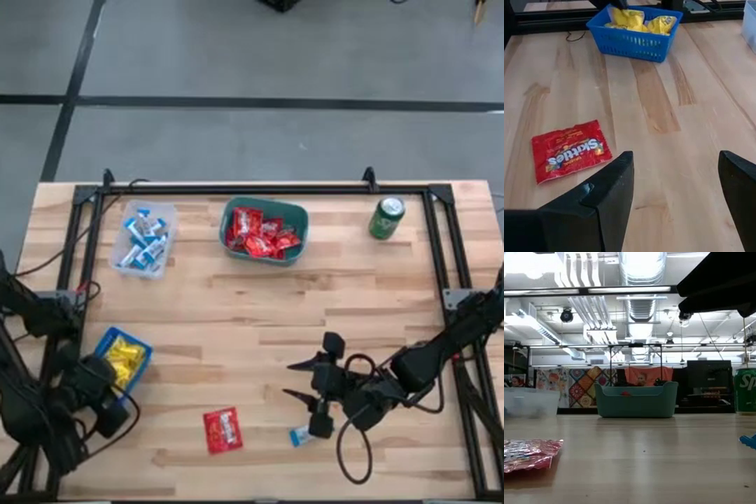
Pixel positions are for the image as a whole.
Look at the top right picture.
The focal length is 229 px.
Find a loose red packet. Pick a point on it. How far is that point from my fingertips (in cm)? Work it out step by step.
Where the fingertips would meet: at (683, 163), depth ≈ 10.9 cm
Loose red packet: at (569, 152), depth ≈ 26.4 cm
Ahead = object depth - fingertip depth = 26.4 - 10.9 = 15.5 cm
Right of the fingertips ≈ -11.6 cm
Down from the fingertips ≈ 1.4 cm
Total distance = √(ahead² + right² + down²) = √(15.5² + (-11.6)² + 1.4²) = 19.4 cm
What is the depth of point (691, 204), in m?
0.234
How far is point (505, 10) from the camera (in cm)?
43.8
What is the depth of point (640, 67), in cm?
40.5
